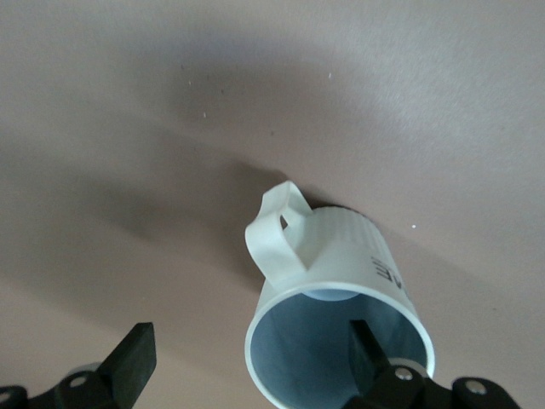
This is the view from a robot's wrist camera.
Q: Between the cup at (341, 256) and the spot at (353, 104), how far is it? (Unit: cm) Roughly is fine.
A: 10 cm.
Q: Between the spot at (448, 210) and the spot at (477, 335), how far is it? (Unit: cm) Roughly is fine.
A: 10 cm.
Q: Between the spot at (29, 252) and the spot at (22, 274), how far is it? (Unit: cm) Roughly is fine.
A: 3 cm.
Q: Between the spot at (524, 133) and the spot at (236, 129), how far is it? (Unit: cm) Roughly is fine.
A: 17 cm.
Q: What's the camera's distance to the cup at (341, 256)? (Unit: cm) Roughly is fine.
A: 15 cm.
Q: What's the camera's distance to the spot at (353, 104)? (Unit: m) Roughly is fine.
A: 0.20 m.
